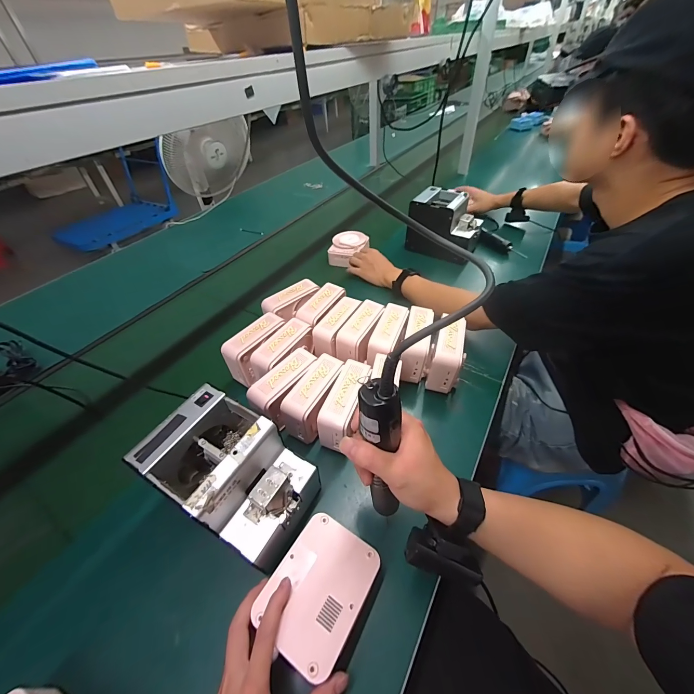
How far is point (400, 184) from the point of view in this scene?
4.083 ft

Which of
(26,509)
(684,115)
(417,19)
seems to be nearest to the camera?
(684,115)

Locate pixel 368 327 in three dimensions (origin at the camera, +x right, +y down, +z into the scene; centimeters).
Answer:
(3.9, -3.6, 55.4)

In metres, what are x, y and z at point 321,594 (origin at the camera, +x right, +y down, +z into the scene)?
(-0.028, 0.268, 0.330)

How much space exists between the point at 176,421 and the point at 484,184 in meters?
2.595

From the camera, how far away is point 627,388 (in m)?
0.585

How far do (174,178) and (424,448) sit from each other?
1.460 meters

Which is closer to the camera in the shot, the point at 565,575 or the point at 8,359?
the point at 565,575

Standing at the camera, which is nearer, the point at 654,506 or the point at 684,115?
the point at 684,115

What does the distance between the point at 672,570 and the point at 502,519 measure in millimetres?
146

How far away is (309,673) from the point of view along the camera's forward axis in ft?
0.939

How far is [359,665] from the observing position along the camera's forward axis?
13.06 inches

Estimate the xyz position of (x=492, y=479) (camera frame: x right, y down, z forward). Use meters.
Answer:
(0.447, 0.409, 0.936)

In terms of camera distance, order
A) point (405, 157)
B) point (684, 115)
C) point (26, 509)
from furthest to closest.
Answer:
1. point (405, 157)
2. point (26, 509)
3. point (684, 115)

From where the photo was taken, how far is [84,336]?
88.8 centimetres

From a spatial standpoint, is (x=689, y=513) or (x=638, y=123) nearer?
(x=638, y=123)

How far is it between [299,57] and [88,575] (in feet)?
1.996

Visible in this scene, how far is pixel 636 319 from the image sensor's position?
53.4cm

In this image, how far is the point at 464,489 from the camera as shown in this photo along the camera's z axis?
0.306 metres

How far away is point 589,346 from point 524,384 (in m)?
0.156

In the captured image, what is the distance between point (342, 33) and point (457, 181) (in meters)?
1.022

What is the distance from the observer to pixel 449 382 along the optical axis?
20.94 inches

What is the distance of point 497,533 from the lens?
1.004 ft
